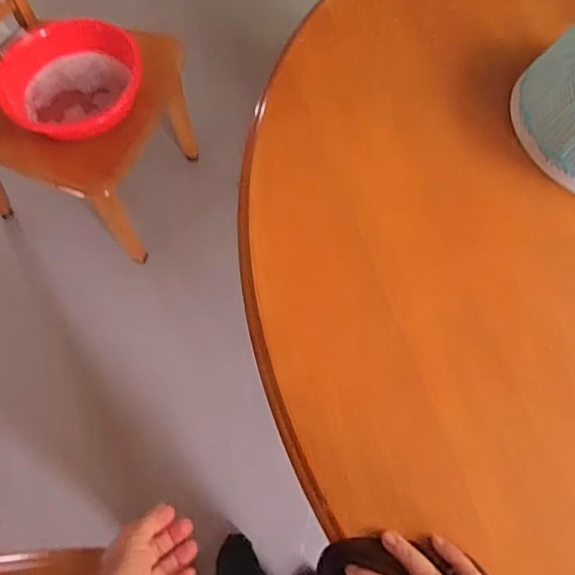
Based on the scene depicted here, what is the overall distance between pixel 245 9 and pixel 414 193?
157.6 centimetres

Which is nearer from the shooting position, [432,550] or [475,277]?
[432,550]

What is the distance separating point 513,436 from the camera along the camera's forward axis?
1.692 ft

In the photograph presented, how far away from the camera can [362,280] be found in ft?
1.83

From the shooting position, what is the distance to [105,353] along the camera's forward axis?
4.328ft

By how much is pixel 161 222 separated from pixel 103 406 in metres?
0.49

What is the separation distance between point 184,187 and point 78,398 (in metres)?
0.61

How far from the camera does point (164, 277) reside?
136.2 cm

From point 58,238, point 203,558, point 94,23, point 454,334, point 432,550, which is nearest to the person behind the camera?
point 432,550

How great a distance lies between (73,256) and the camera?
1.34 meters

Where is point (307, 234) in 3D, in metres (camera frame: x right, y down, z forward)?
(0.022, -0.066, 0.571)

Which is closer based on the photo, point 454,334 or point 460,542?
point 460,542

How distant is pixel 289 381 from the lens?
0.52m

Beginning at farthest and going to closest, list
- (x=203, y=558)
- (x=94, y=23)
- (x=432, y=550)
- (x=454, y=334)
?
(x=203, y=558)
(x=94, y=23)
(x=454, y=334)
(x=432, y=550)

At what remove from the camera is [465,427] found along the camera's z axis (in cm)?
51.6

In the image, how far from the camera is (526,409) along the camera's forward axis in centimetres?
52.2

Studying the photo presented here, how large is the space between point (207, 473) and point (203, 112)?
1456 millimetres

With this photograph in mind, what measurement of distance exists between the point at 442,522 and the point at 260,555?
80.5 cm

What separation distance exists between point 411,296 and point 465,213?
12.1cm

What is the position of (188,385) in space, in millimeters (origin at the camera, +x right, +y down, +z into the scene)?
(-256, 234, 1318)

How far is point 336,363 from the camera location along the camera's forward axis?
531 millimetres

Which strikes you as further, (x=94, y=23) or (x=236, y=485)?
(x=236, y=485)

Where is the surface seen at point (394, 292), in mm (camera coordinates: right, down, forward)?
(113, 0, 553)
